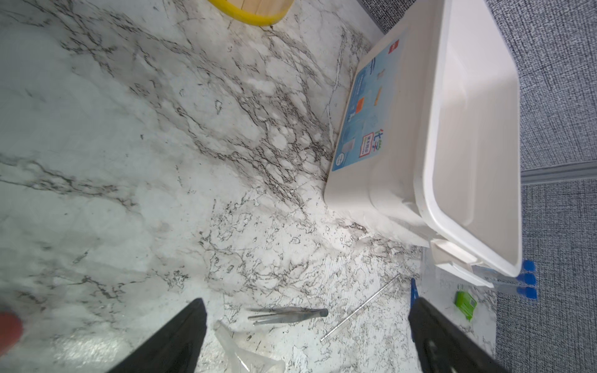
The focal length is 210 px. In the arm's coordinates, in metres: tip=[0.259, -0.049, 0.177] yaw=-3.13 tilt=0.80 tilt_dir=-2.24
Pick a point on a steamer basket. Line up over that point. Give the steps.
Steamer basket: pixel (259, 17)
Going straight down, the gripper lands at: (222, 257)
Offset right in the picture: about 0.029 m
Offset up in the picture: about 0.289 m
Picture right, in the arm's axes = (cos(yaw), sin(yaw)) = (cos(-3.13), sin(-3.13)) = (-1.000, -0.012)
Picture up, in the arm's axes = (-sin(yaw), cos(yaw)) = (0.012, -1.000)
Move = offset right * picture right + offset up * picture up = 0.029 * (-1.000, -0.012) + 0.289 * (0.012, -1.000) = (-0.026, -0.289) m
Goal = tip + move = (0.259, -0.049) + (-0.026, -0.289) = (0.233, -0.338) m
Distance to move = sqrt((-0.026)^2 + (-0.289)^2) = 0.290 m
Already lined up (within 0.02 m)? 0.290 >= 0.02, so no
